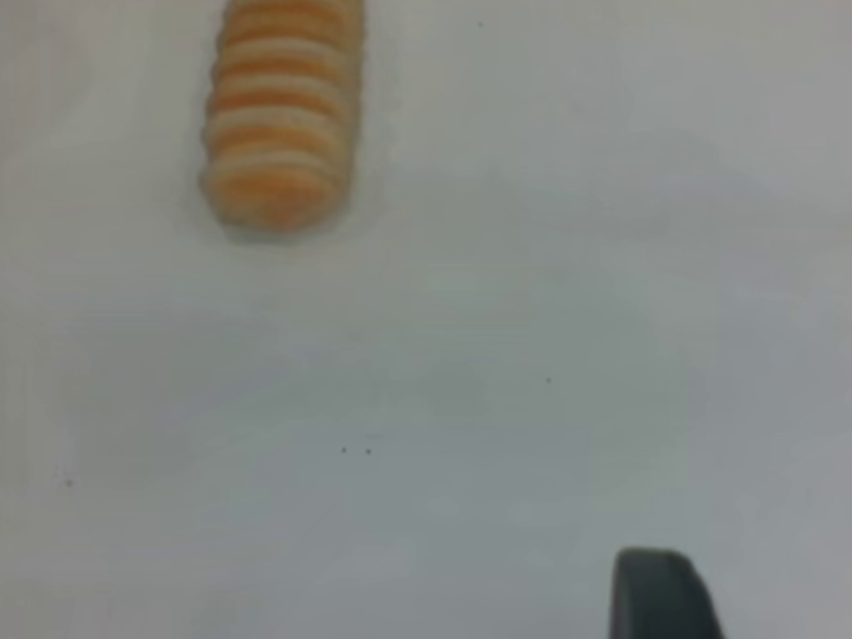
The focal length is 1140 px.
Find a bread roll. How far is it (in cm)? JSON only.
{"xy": [283, 83], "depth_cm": 47.3}
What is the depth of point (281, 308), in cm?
47.2
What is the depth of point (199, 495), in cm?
43.6
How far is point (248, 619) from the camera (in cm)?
41.6
